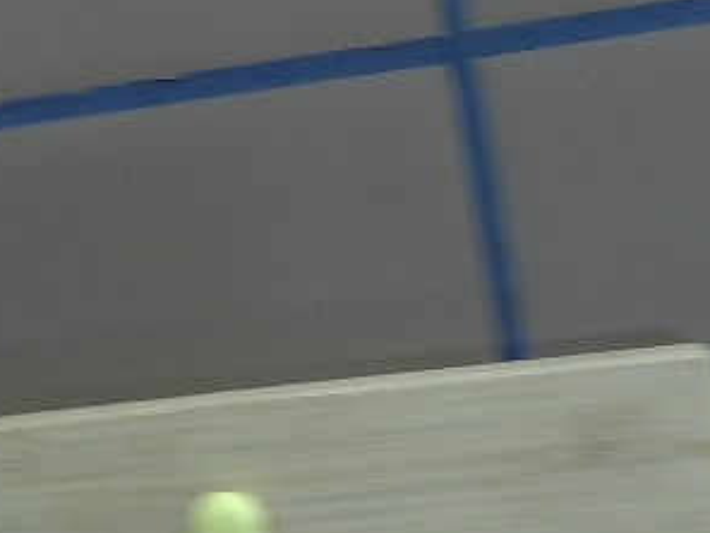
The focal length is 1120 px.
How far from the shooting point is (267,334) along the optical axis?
1.277 feet

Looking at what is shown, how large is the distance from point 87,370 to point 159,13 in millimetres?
128

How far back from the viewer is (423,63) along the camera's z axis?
383 millimetres

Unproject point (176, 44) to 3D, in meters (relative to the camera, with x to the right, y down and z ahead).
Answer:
(-0.062, -0.077, 0.380)

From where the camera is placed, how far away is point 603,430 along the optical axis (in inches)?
15.02

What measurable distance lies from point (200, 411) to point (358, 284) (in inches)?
2.73

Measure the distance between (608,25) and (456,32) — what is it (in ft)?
0.17

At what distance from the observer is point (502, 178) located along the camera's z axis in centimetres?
38.7

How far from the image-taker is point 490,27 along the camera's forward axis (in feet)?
1.25

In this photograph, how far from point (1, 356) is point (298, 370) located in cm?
10.5

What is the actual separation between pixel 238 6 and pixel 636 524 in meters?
0.22

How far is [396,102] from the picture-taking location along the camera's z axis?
384 millimetres

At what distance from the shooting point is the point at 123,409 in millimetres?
382

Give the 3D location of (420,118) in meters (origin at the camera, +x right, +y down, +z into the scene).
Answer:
(0.023, -0.051, 0.385)

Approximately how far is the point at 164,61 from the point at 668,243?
18.4cm

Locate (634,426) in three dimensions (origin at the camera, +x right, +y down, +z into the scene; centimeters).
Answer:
(9.2, 5.2, 38.2)

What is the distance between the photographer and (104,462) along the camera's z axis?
1.245 ft

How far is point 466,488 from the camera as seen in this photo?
38.2 cm
